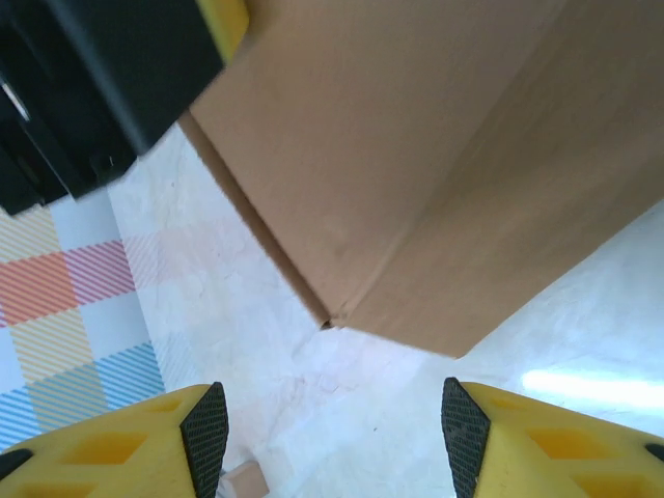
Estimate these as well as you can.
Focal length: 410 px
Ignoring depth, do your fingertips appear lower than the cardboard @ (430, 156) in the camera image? yes
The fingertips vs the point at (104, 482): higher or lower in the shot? higher
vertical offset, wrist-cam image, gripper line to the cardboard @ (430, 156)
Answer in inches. 1.9 inches up
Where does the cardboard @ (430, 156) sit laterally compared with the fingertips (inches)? 0.9 inches to the right
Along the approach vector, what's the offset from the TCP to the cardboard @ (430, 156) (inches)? 1.2 inches
